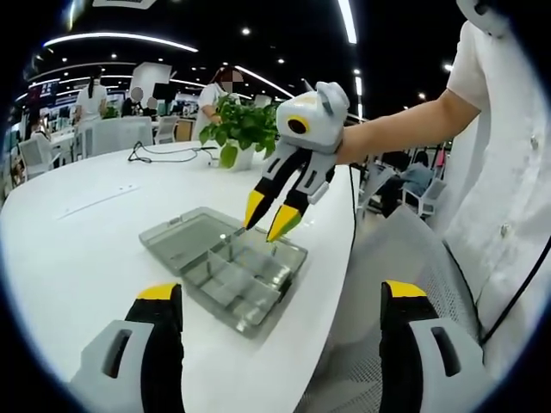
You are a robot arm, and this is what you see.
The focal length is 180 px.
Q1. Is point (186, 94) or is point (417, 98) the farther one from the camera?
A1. point (186, 94)

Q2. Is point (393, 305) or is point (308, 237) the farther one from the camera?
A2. point (308, 237)

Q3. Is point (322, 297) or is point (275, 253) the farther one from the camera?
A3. point (275, 253)

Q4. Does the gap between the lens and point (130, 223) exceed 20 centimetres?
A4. Yes.

